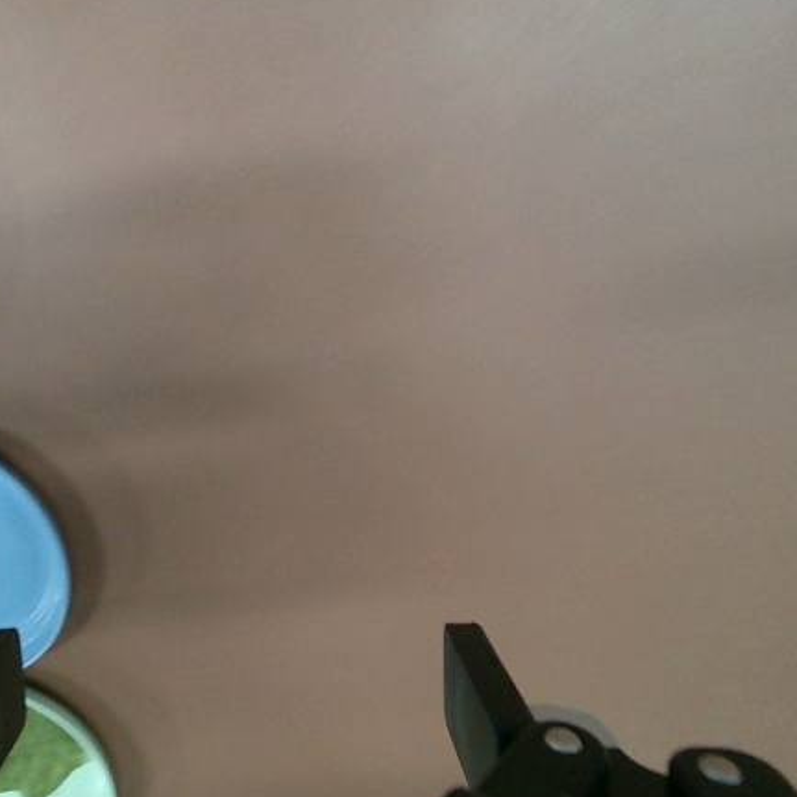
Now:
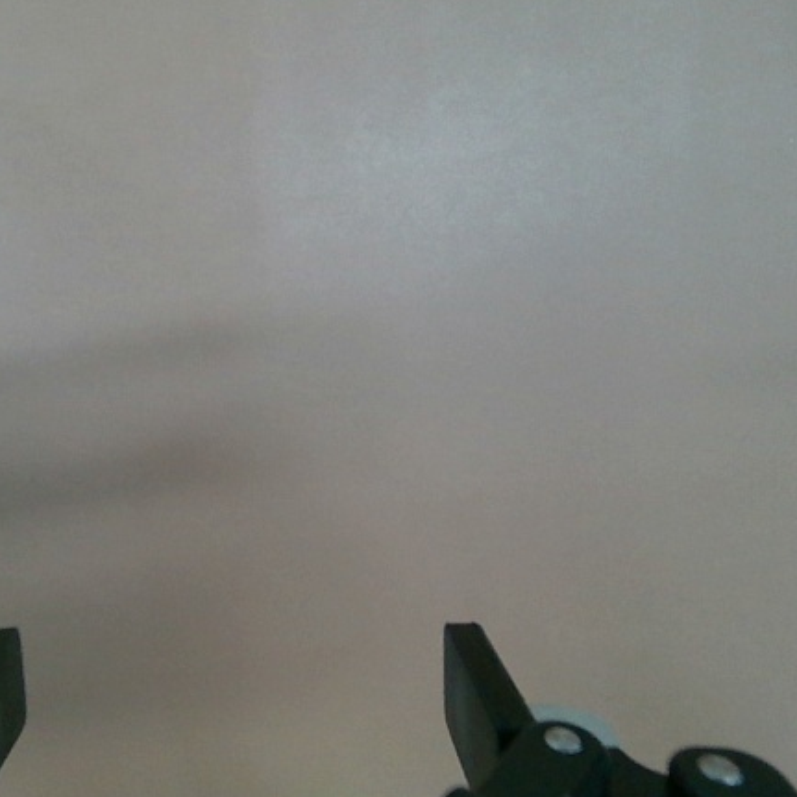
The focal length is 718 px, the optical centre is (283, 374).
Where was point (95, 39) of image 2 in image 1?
out of view
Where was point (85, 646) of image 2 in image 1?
[319, 692]
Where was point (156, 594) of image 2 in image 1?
[413, 633]
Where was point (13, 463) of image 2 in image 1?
[217, 475]
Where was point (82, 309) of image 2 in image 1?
[307, 261]
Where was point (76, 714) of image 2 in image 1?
[308, 765]
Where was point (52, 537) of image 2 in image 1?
[273, 566]
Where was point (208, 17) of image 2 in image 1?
out of view
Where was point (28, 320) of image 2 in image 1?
[229, 281]
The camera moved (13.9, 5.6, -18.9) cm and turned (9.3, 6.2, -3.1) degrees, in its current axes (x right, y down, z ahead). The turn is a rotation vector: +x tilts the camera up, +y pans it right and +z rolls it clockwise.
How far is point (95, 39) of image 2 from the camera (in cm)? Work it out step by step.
Same point in image 1: out of view, so can't triangulate
Depth by eye ≈ 55.9 cm
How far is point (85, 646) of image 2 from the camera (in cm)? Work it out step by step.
Same point in image 1: (319, 692)
Lens distortion: small
Corrected for the turn = (319, 692) rotated by (-9.3, -6.2, 3.1) degrees = (219, 844)
Parallax in y = 844 − 646 = 198 px
Pixels from centre = 844 − 374 = 470 px
Depth = (focal length × move down − pixels from centre × move ahead) ÷ parallax = (718 × 5.6 − 470 × (-18.9)) ÷ 198 = (4020.8 − (-8883)) ÷ 198 = 12903.8 ÷ 198 = 65.2 cm
